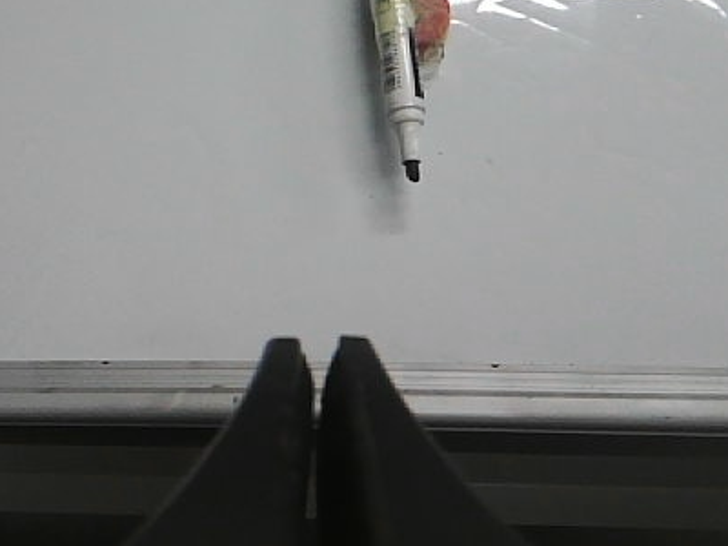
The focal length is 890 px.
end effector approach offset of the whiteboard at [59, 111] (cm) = 24
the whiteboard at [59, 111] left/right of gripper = left
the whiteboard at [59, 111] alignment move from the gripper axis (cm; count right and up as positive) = -10, -4
